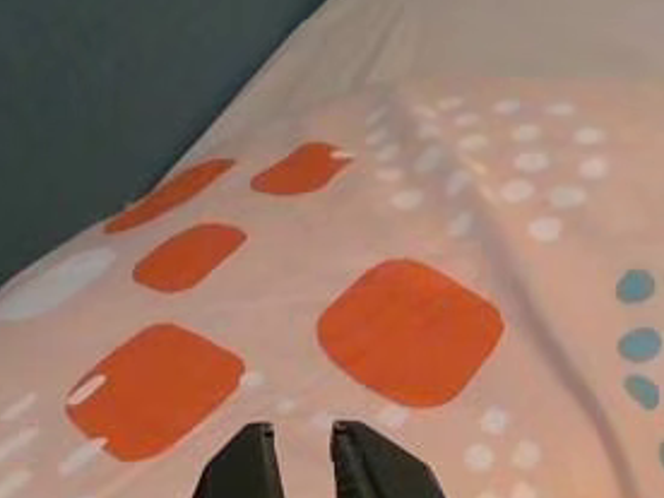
**Checking: how far is the pillow located at (164, 390) from my camera right now?**
About 31.5 cm.

**Could you check if the spot at (448, 410) is closer to the camera than 20 cm? Return a boolean.**
False

**At what distance from the camera does the spot at (451, 27) appear?**
About 78.2 cm.

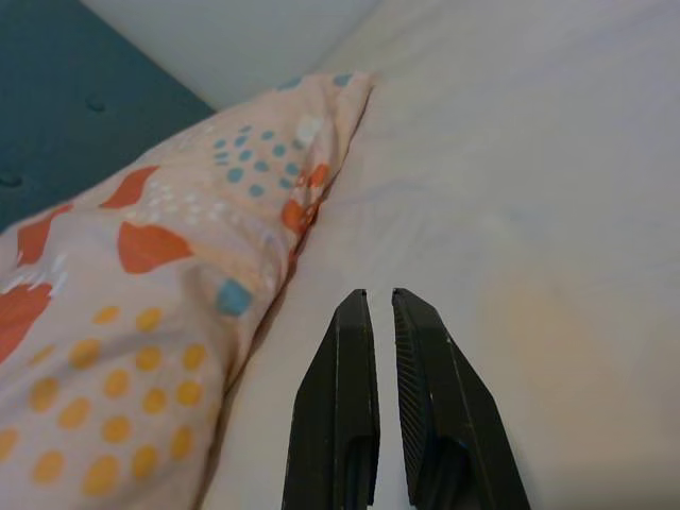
**Checking: how far is the pillow located at (139, 307) from my camera right now?**
About 25.3 cm.

**Could you check if the spot at (656, 488) is closer to the camera than 22 cm? Return a boolean.**
True

**At what distance from the camera does the spot at (70, 206) appear?**
About 38.4 cm.

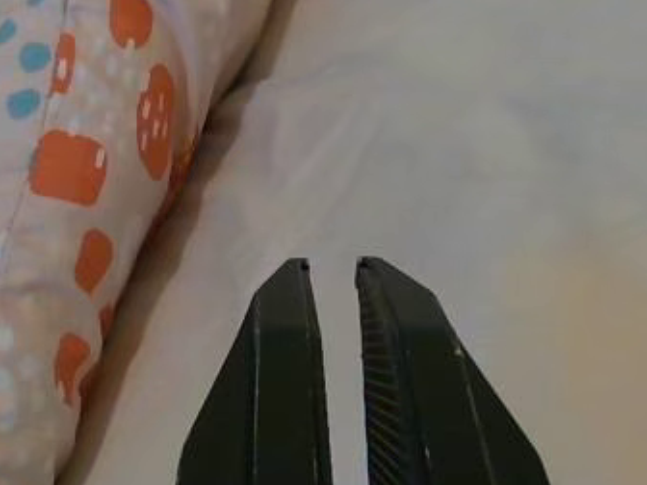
**Checking: how far is the spot at (31, 31) from my camera right now?**
About 28.8 cm.

**Could you check if the spot at (474, 410) is closer to the camera than 11 cm? Return a boolean.**
True

**At what distance from the camera does the spot at (403, 459) appear?**
About 7.8 cm.

